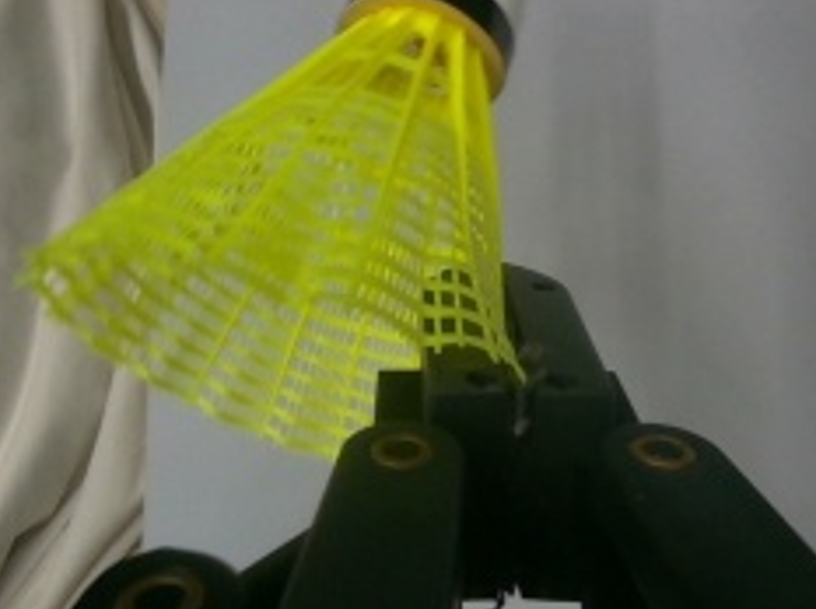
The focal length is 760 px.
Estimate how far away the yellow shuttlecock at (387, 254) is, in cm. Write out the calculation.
Real size ≈ 3.6 cm
Edge pixels: (250, 100), (469, 346)
Size in pixels = √((469 − 250)² + (346 − 100)²) = 329 px
Distance from the camera = focal length × real size ÷ size in pixels = 760 × 3.6 ÷ 329 = 8.3 cm
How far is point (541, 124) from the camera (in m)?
0.211
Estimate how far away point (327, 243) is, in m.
0.085
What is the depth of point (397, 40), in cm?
8.3
